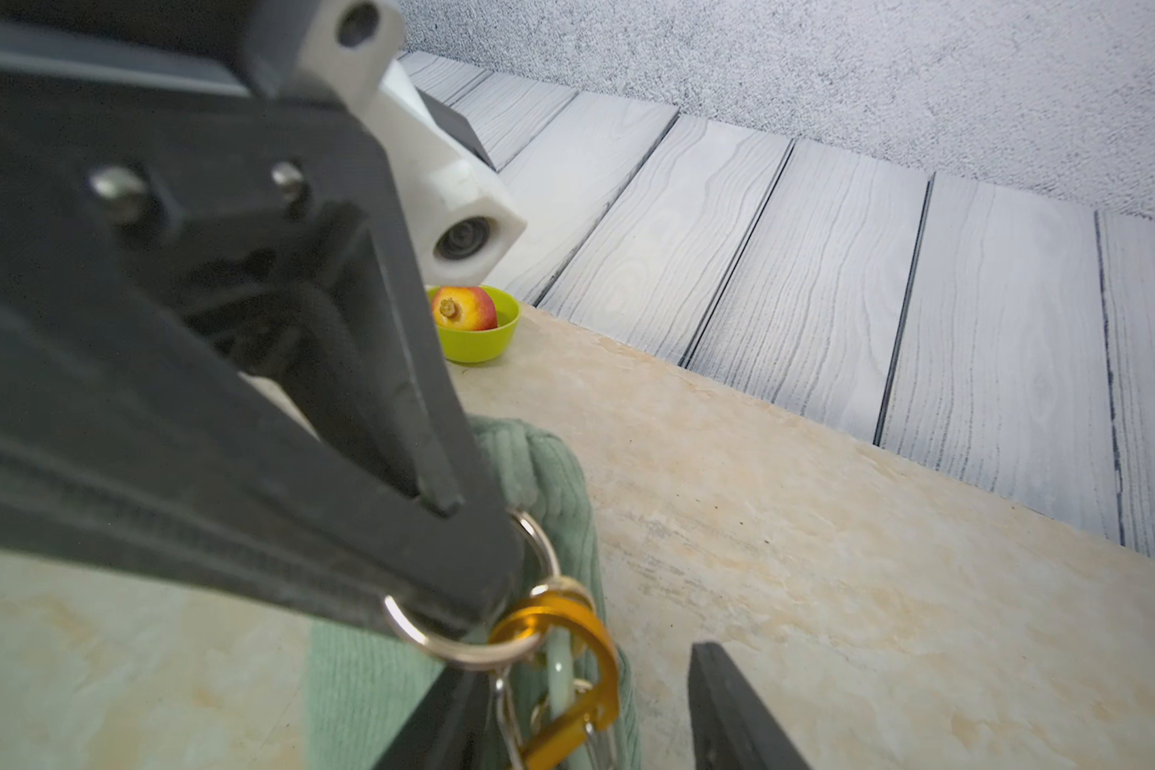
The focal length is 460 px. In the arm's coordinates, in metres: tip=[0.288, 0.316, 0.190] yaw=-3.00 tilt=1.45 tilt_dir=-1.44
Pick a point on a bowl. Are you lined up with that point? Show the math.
Bowl: pixel (488, 346)
Where the gripper would land if it went straight down: (590, 649)
Offset right in the image ~ -0.086 m
Offset up in the image ~ 0.340 m
Image right, in the arm's axes = (cos(yaw), sin(yaw)) = (cos(-3.00), sin(-3.00)) = (-0.990, -0.141)
Image up, in the arm's axes = (-sin(yaw), cos(yaw)) = (0.141, -0.990)
Move = offset right * image right + offset up * image up = -0.086 * (-0.990, -0.141) + 0.340 * (0.141, -0.990) = (0.133, -0.324) m
Goal = tip + move = (0.288, 0.316) + (0.133, -0.324) = (0.421, -0.008) m
Distance to move = sqrt(0.133**2 + (-0.324)**2) = 0.350 m
Lined up (within 0.02 m)? 0.350 >= 0.02, so no
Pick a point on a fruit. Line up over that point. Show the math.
Fruit: pixel (460, 306)
Where the gripper would land if it went straight down: (590, 649)
Offset right in the image ~ -0.113 m
Offset up in the image ~ 0.346 m
Image right, in the arm's axes = (cos(yaw), sin(yaw)) = (cos(-3.00), sin(-3.00)) = (-0.990, -0.141)
Image up, in the arm's axes = (-sin(yaw), cos(yaw)) = (0.141, -0.990)
Move = offset right * image right + offset up * image up = -0.113 * (-0.990, -0.141) + 0.346 * (0.141, -0.990) = (0.161, -0.327) m
Goal = tip + move = (0.288, 0.316) + (0.161, -0.327) = (0.449, -0.011) m
Distance to move = sqrt(0.161**2 + (-0.327)**2) = 0.364 m
Lined up to begin with (within 0.02 m)? 0.364 >= 0.02, so no
